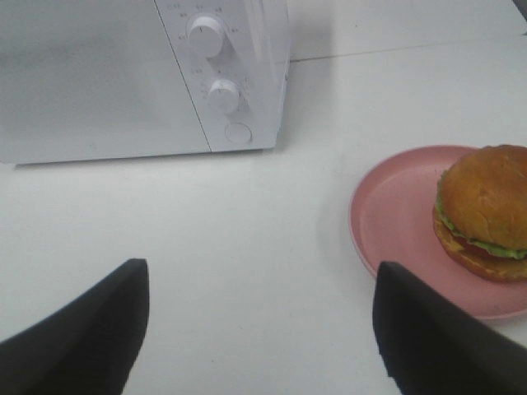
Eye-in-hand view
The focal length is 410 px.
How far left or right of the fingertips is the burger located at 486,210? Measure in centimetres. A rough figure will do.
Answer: Right: 19 cm.
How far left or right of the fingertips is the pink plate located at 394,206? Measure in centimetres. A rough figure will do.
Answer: Right: 15 cm.
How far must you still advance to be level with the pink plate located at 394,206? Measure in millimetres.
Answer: Approx. 312 mm.
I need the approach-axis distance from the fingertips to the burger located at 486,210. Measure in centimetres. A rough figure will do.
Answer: Approx. 21 cm.
